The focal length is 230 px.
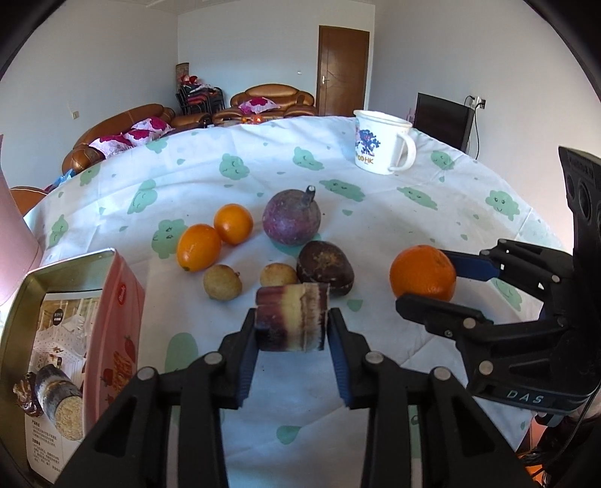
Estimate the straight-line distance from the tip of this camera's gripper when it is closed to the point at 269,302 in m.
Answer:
0.032

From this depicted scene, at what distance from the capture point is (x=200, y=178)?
0.305m

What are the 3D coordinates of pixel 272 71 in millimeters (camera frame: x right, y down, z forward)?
(-382, -3222, 3010)

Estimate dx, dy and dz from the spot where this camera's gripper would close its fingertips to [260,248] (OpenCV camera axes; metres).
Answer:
(-0.030, -0.042, 0.074)

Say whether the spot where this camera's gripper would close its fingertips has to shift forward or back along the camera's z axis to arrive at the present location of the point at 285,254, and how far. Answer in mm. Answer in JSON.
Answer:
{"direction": "forward", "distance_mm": 70}

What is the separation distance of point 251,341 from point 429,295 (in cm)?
10.2

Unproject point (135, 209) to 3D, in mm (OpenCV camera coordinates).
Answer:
(-219, -65, 259)

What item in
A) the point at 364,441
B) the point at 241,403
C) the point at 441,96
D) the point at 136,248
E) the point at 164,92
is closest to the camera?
the point at 241,403

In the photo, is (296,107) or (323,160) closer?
(323,160)

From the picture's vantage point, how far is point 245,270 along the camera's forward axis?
0.607 feet

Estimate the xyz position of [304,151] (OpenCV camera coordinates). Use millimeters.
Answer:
(18, -182, 369)

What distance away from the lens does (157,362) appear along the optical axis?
12.2 centimetres

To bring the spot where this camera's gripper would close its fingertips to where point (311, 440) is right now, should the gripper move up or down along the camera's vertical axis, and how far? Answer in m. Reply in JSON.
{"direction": "down", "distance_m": 0.065}

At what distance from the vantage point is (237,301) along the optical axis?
162 mm

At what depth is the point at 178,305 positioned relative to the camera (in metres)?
0.157

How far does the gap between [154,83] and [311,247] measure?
412.2 centimetres

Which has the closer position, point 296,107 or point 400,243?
point 400,243

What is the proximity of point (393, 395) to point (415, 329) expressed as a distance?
0.106 m

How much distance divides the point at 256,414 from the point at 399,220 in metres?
0.238

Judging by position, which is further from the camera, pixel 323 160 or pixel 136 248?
pixel 323 160

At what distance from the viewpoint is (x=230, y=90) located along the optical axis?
3.222 meters

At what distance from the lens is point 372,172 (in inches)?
13.73

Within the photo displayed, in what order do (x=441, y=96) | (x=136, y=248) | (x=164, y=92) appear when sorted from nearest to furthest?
(x=136, y=248)
(x=441, y=96)
(x=164, y=92)

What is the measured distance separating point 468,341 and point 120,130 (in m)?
3.098

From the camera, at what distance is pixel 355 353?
0.267 ft

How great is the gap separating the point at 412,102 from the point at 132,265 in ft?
10.135

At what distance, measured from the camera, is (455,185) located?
0.311 m
